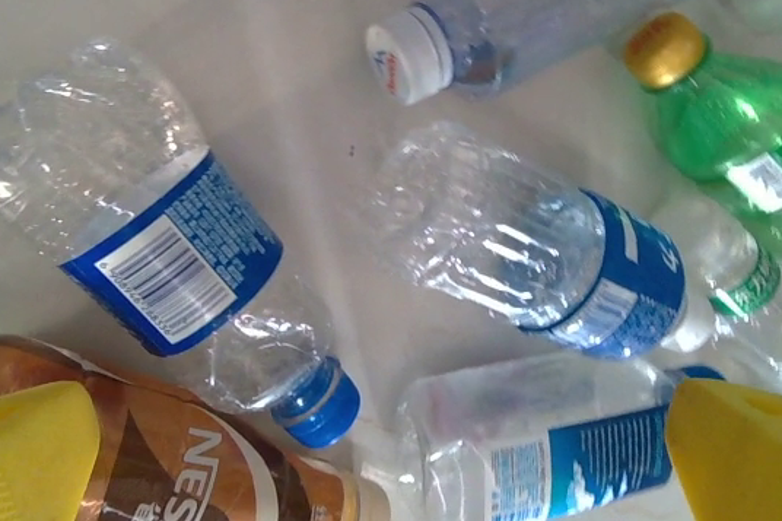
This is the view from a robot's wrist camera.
Getting the brown-labelled bottle at (194, 475) to the gold-capped green bottle at (740, 139) means moving it which way on screen, right or left? Format: JSON
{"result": "right"}

gripper goes 8 centimeters forward, fingertips short of the gold-capped green bottle at (740, 139)? Format: JSON
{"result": true}

Quick one: down or up in the image to get the gripper clear of the brown-labelled bottle at (194, 475)? Format: JSON
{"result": "up"}

If the gold-capped green bottle at (740, 139) were slid to the brown-labelled bottle at (194, 475), which way would it move in the image, down or up? Format: JSON
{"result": "down"}

